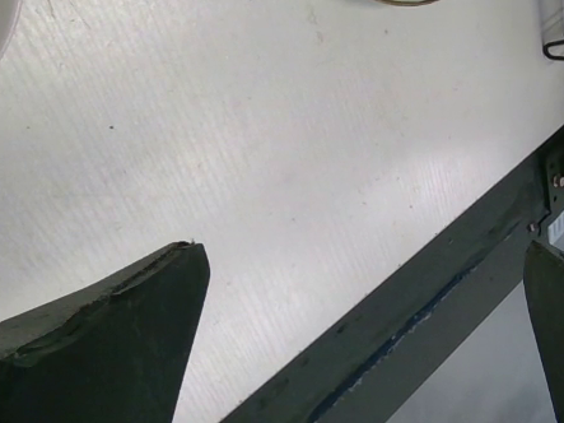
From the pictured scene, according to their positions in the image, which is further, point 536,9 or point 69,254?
point 536,9

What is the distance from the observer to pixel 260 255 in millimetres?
351

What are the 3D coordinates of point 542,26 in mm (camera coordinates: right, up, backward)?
(230, 164, -452)

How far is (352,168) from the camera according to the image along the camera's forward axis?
14.69 inches

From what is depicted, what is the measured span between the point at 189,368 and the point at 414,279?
0.630ft

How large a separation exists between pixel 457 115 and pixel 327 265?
15.9 centimetres

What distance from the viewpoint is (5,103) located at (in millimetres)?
255

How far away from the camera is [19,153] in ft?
0.864

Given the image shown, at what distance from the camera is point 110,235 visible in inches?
11.64

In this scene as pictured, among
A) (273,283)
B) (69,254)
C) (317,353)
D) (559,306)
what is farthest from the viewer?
(317,353)

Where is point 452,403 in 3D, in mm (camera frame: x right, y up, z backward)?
(165, -185, -521)

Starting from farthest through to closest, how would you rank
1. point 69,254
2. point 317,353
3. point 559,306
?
point 317,353, point 69,254, point 559,306

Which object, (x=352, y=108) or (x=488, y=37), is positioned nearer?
(x=352, y=108)

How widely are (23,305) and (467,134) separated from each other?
0.327 m

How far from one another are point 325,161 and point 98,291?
25.9 cm

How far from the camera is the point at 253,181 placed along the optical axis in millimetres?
333

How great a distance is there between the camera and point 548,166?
51.0 centimetres

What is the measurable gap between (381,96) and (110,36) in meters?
0.179

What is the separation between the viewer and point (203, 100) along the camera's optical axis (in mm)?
303

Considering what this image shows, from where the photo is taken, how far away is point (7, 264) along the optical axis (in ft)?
0.899

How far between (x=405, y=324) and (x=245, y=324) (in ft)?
0.512

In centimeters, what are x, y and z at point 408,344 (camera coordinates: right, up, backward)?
(10.6, -11.1, -45.8)
